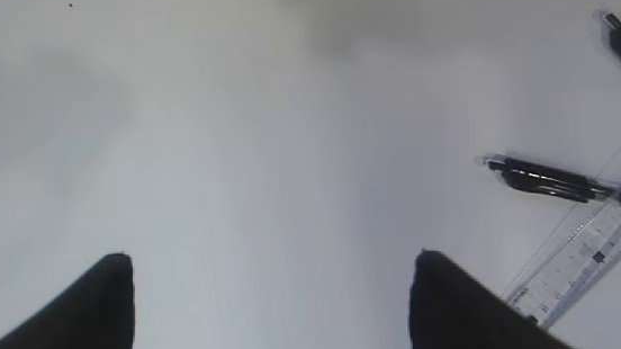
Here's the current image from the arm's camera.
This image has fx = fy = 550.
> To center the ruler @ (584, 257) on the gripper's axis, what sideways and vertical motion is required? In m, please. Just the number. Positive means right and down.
0.174, 0.094
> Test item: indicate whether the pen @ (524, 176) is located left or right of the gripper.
right
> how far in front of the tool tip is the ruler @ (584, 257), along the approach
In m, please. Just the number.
0.165
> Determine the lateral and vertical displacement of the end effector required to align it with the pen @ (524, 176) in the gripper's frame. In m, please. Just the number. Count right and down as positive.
0.140, 0.051
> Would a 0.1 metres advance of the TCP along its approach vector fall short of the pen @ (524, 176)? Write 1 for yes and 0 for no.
1
